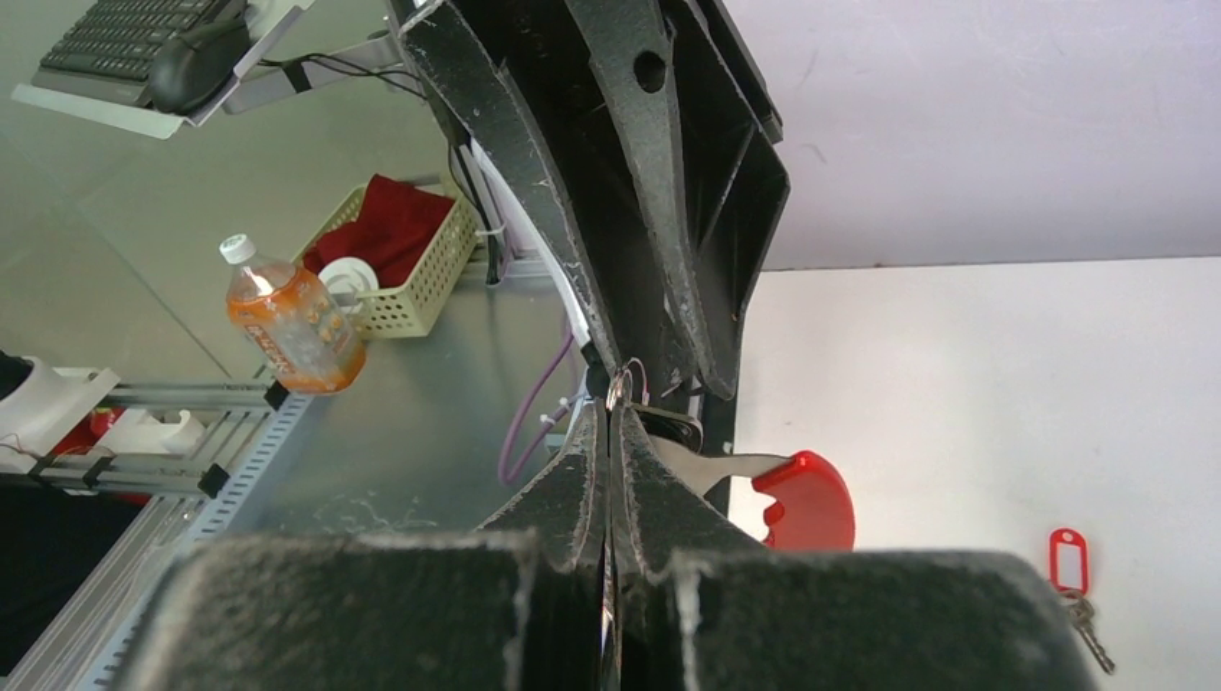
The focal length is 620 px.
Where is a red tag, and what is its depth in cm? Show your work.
Position in the image: (1066, 550)
Opposite edges: (1069, 529), (1069, 589)
Apparent span = 589 - 529 = 60 px
True span: about 4.2 cm
Distance from the camera = focal length * true span / apparent span = 620 * 4.2 / 60 = 43.4 cm
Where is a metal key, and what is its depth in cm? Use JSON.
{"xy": [1083, 608], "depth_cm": 42.2}
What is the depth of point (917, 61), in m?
0.609
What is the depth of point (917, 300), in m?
0.664
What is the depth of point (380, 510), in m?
0.597
